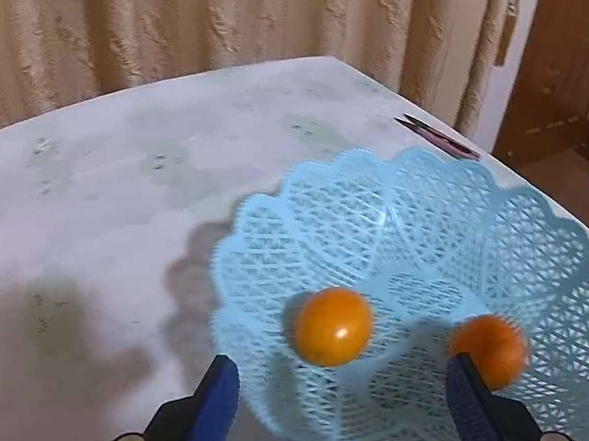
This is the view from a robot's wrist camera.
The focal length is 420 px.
Is the light blue lattice basket or the smooth orange fruit seen at (333, 325) the nearer one?
A: the light blue lattice basket
B: the smooth orange fruit
B
Would the smooth orange fruit seen at (333, 325) make it through a 60mm-wide passage?
A: Yes
B: No
A
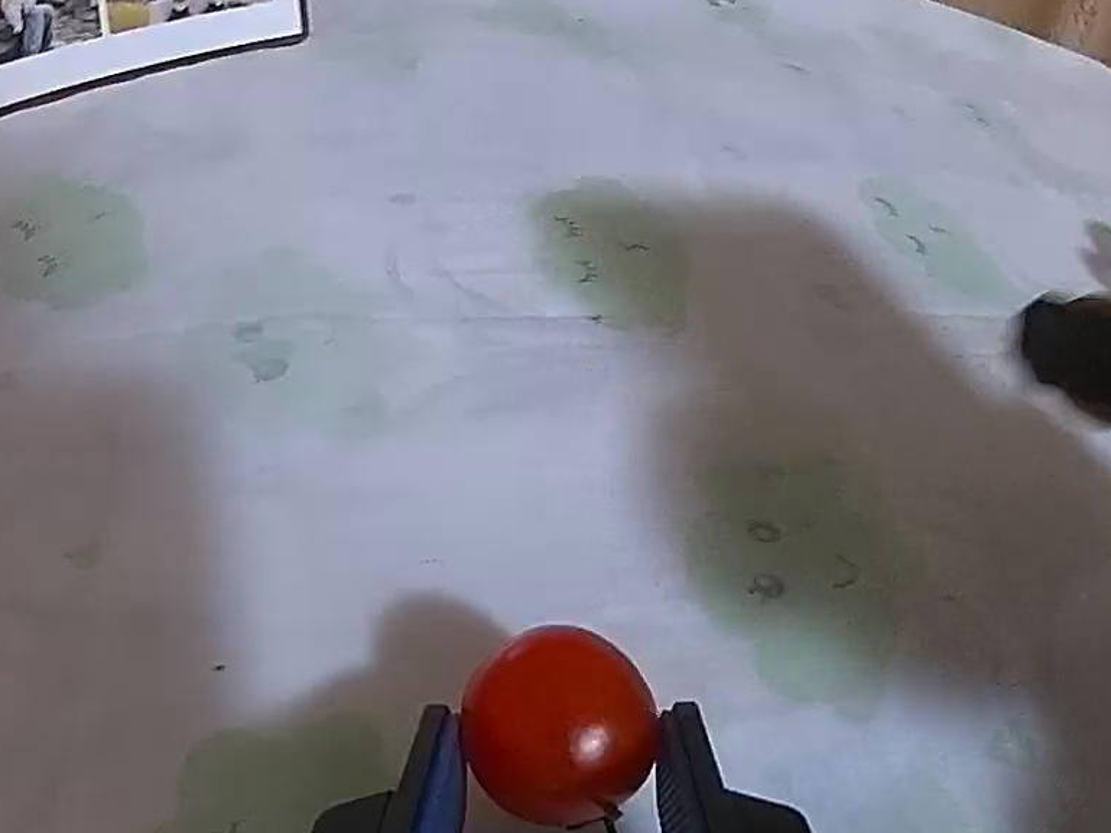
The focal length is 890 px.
Would the small red tomato seen at (556, 713) make it through a 50mm-wide passage?
A: No
B: Yes
B
